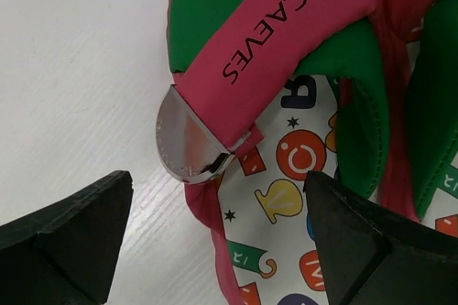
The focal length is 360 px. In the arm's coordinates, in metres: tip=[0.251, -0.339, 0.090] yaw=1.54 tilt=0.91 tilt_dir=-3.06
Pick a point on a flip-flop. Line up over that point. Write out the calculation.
Flip-flop: at (262, 50)
Where the gripper would land: (221, 174)
Offset right in the image ~ 0.019 m
Offset up in the image ~ 0.051 m
Image right, in the arm's axes = (cos(yaw), sin(yaw)) = (cos(1.54), sin(1.54)) = (0.031, 1.000)
Image up, in the arm's axes = (-sin(yaw), cos(yaw)) = (-1.000, 0.031)
Move = offset right * image right + offset up * image up = 0.019 * (0.031, 1.000) + 0.051 * (-1.000, 0.031) = (-0.050, 0.021) m
New position = tip + move = (0.251, -0.339) + (-0.050, 0.021) = (0.201, -0.318) m
Length of the move = sqrt((-0.050)**2 + 0.021**2) = 0.054 m
Lined up before moving (within 0.02 m)? 0.054 >= 0.02, so no
